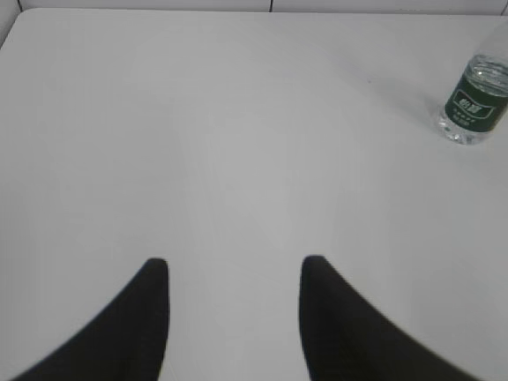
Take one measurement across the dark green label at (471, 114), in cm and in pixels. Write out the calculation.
True size ~ 4.4 cm
Edge pixels: (465, 128), (483, 92)
Apparent size = sqrt((483 - 465)**2 + (128 - 92)**2) = 40 px
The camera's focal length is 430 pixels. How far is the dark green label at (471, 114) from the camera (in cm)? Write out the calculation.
Depth = focal length * true size / apparent size = 430 * 4.4 / 40 = 47.3 cm
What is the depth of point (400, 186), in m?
0.48
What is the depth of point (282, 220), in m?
0.44
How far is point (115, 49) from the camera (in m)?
0.63
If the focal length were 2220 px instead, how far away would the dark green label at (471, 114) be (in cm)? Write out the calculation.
Depth = focal length * true size / apparent size = 2220 * 4.4 / 40 = 244.2 cm
